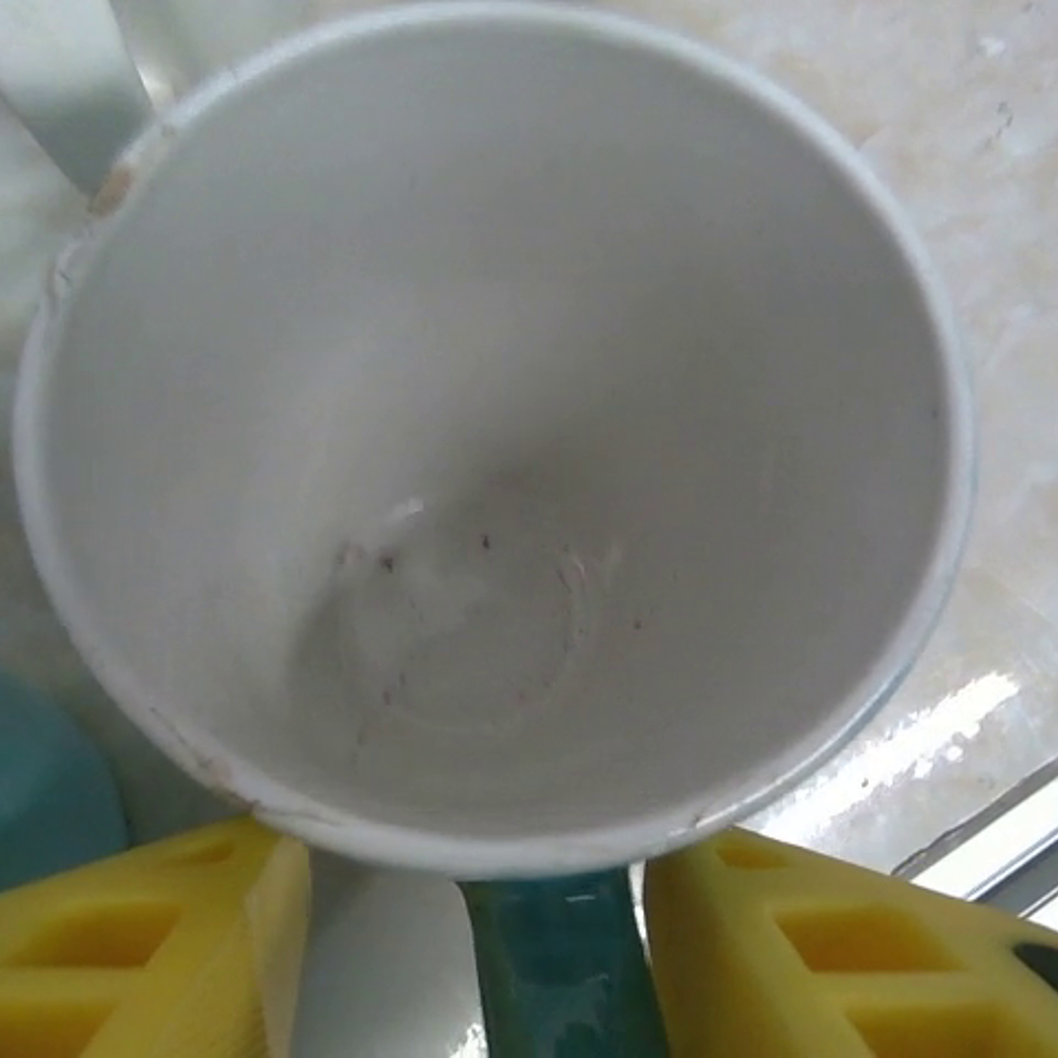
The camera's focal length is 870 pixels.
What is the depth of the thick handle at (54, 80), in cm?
9.4
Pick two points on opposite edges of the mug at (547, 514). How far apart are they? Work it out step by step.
True span ~ 7.7 cm
Edges: (91, 224), (867, 718)
Span in the image = sqrt((867 - 91)**2 + (718 - 224)**2) = 920 px
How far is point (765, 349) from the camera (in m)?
0.099
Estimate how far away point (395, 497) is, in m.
0.153
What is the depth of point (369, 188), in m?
0.100
